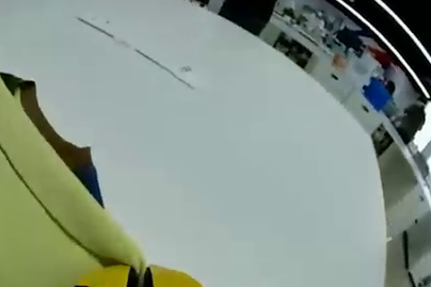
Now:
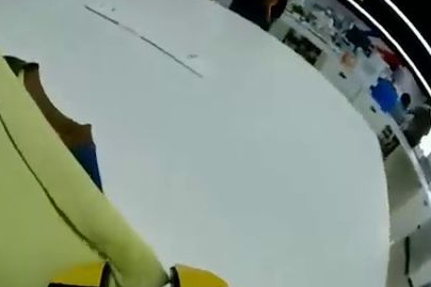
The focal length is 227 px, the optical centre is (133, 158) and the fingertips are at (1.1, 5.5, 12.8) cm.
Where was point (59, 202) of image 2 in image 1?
[61, 219]
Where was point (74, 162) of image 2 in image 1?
[75, 181]
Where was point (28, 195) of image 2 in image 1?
[28, 213]
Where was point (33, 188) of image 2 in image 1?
[34, 207]
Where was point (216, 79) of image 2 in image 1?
[209, 89]
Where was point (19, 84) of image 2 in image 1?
[16, 103]
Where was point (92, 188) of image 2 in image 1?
[94, 205]
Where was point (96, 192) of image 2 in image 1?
[98, 209]
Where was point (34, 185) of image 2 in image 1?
[35, 204]
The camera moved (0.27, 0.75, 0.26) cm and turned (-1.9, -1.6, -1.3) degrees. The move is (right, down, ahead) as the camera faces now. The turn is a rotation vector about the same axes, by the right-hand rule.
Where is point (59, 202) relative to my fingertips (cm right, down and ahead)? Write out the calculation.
Match in image 1: (61, 219)
Lens distortion: small
Corrected for the turn = (61, 219) rotated by (1.9, 1.6, 1.3) degrees = (67, 209)
Shift in x = 67 − 59 = 8 px, too small to triangulate
Depth by eye ≈ 13.4 cm
Right of the camera ≈ -4.7 cm
Down from the camera ≈ 2.7 cm
From the fingertips = (right, down, depth) − fingertips = (-4.7, 2.7, 13.4) − (1.1, 5.5, 12.8) = (-5.8, -2.8, 0.6) cm
Between the fingers? no
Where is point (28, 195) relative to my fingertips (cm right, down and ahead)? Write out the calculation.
Match in image 1: (28, 213)
Lens distortion: too large to triangulate
Depth by eye ≈ 13.3 cm
Right of the camera ≈ -6.8 cm
Down from the camera ≈ 2.4 cm
From the fingertips = (right, down, depth) − fingertips = (-6.8, 2.4, 13.3) − (1.1, 5.5, 12.8) = (-7.9, -3.1, 0.5) cm
Between the fingers? no
